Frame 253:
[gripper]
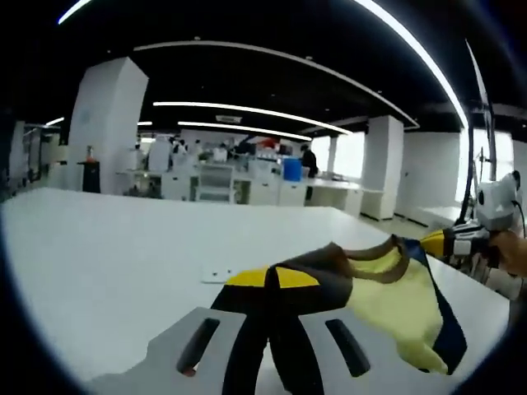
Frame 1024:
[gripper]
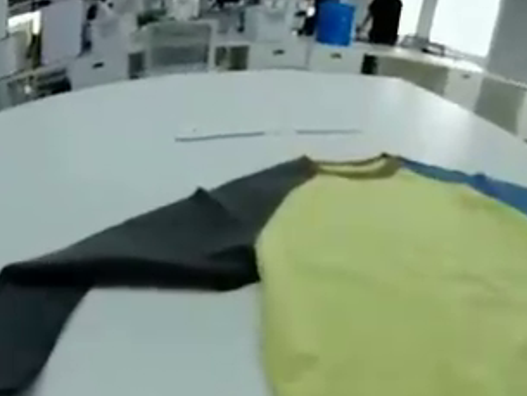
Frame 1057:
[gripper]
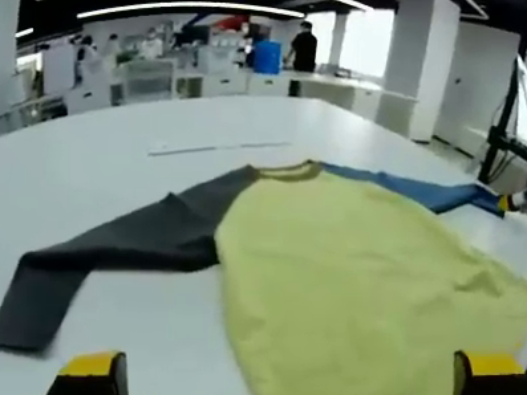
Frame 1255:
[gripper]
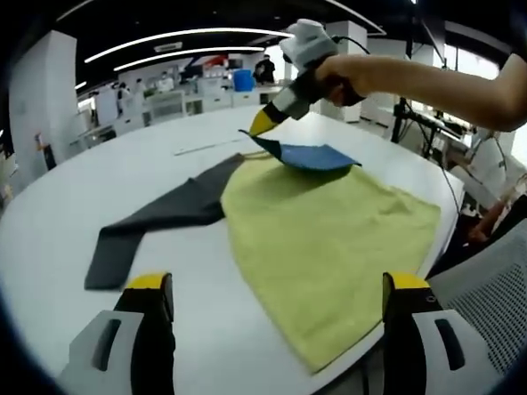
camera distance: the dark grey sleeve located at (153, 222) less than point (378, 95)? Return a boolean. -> true
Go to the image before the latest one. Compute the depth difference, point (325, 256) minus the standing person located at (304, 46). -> -4.07 metres.
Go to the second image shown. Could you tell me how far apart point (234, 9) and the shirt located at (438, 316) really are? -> Roughly 6.02 metres.
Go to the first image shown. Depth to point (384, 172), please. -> Looks like 3.57 metres.
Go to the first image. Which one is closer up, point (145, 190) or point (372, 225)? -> Going with point (145, 190).
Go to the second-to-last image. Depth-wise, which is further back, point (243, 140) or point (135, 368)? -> The farther one is point (243, 140).
